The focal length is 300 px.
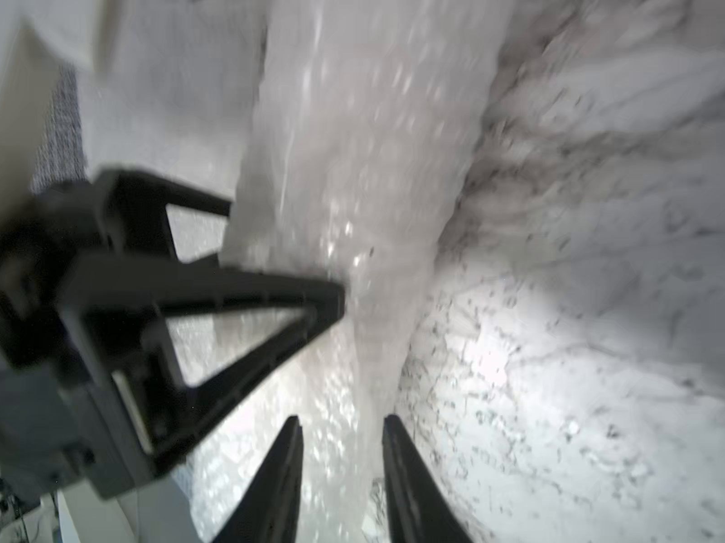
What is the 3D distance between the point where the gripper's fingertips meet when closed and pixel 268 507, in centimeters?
3.7

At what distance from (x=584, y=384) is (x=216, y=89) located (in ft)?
1.064

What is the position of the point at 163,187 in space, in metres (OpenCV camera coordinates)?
(-0.087, -0.034, 0.126)

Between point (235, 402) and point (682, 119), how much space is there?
0.181 meters

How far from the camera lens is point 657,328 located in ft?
0.411

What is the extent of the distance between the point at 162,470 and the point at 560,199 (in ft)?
0.566

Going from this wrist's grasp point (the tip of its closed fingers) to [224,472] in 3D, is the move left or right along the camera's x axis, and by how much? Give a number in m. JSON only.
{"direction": "left", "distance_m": 0.066}

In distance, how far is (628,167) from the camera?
0.407 feet

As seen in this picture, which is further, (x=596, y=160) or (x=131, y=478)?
(x=596, y=160)

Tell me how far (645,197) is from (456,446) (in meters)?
0.140

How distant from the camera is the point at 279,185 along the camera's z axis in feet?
0.381

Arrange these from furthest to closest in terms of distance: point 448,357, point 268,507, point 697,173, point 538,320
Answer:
point 448,357 > point 538,320 > point 697,173 > point 268,507

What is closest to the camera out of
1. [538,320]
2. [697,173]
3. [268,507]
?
[268,507]

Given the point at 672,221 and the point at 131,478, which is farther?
the point at 672,221

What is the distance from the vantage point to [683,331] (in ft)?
0.399

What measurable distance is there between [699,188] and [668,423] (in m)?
0.083

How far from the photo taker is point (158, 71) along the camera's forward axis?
31.5 cm

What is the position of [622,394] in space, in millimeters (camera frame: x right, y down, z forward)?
(106, 47, 133)

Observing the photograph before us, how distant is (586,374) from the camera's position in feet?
0.457

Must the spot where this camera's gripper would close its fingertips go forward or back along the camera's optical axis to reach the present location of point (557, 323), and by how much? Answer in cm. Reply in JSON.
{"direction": "forward", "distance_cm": 4.7}

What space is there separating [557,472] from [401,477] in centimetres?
12.0

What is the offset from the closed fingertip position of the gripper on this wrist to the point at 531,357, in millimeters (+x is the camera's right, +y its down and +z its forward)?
(85, -11, 54)

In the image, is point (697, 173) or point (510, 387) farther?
point (510, 387)

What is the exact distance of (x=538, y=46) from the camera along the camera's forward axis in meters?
0.134

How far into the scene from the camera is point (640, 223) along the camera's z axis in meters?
0.124

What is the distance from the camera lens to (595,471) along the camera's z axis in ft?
0.465

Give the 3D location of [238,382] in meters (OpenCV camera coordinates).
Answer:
(-0.042, 0.035, 0.101)
